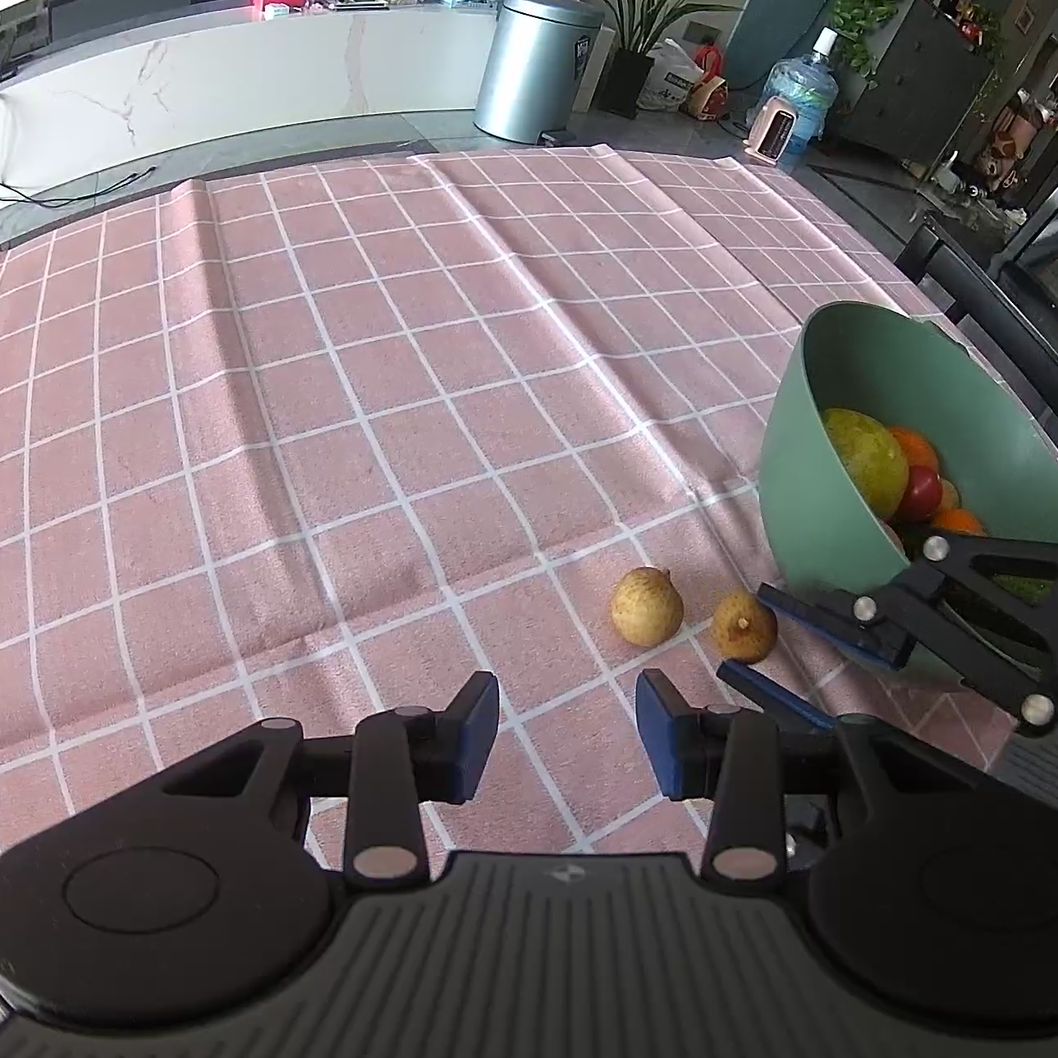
[request] To grasp the small brown round fruit located at 643,607, what opening width is needed in inches? Use a full sentence.
[reply] Edge to edge, the small brown round fruit located at 643,607 spans 1.0 in.
[request] Farther one, the green bowl or the large green-yellow fruit located at 872,455? Use a full sentence.
[reply] Looking at the green bowl and the large green-yellow fruit located at 872,455, the one further back is the green bowl.
[request] Depth estimate for the small brown round fruit located at 643,607, please. I need it in inches. Use a full sentence.
[reply] From the look of it, the small brown round fruit located at 643,607 is 8.3 in from the camera.
